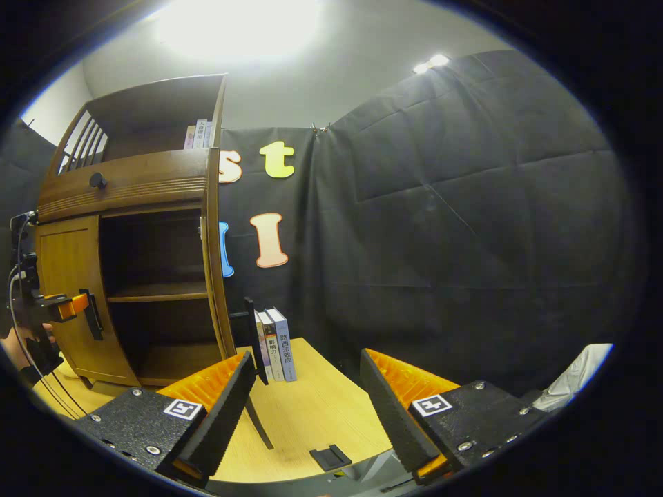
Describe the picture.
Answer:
A fisheye view shows two black and orange gripper fingers over a light yellow surface, with a piece of furniture holding shelves on the left, some books, and colourful letters on a dark cloth backdrop.
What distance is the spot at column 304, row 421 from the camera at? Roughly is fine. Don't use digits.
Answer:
Thirty-six centimetres
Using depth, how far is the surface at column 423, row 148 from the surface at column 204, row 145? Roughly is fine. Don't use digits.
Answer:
Seventy-nine centimetres
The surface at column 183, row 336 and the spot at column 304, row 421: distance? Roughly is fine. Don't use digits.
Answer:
Sixty centimetres
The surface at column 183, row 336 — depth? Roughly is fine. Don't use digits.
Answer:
Sixty-six centimetres
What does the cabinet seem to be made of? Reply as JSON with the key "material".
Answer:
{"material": "wood"}
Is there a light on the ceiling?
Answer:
Yes, a bright light is shining on the ceiling.
